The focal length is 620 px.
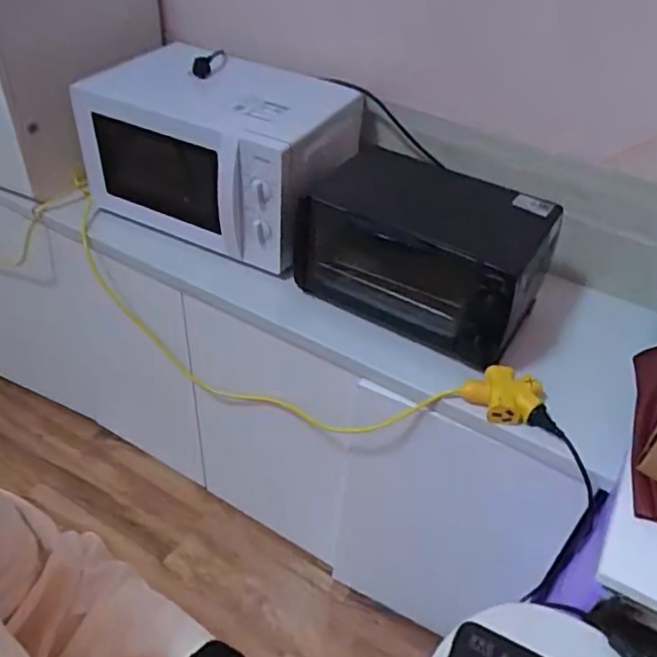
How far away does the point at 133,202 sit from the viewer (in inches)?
43.61

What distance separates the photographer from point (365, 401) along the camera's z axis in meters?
0.994

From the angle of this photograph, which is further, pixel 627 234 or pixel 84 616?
pixel 627 234

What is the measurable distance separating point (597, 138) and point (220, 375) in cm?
74.3

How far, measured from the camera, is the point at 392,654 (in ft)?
4.194

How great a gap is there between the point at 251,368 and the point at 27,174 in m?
0.536

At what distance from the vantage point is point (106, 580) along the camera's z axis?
383mm

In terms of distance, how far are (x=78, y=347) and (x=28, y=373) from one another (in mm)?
212

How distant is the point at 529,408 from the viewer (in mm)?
870

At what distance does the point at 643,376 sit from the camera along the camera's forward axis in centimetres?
88.9

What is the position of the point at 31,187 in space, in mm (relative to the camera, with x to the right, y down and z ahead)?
(-550, -260, 1140)

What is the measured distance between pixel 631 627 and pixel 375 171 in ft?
2.203

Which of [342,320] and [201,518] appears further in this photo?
[201,518]

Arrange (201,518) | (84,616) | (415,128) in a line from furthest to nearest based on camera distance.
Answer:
(201,518) > (415,128) > (84,616)

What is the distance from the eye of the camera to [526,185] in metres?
1.052

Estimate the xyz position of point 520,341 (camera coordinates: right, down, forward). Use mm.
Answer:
(365, 24, 1171)

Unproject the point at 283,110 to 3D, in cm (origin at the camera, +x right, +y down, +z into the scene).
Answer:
(-7.3, -35.6, 100.7)

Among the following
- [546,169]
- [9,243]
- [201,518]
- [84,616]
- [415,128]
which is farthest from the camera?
[201,518]

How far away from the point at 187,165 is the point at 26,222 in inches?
16.93

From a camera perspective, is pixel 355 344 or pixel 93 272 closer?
pixel 355 344

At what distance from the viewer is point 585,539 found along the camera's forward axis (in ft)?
2.944

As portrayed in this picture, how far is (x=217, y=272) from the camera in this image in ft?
3.519

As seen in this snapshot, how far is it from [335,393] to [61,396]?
87.1 centimetres
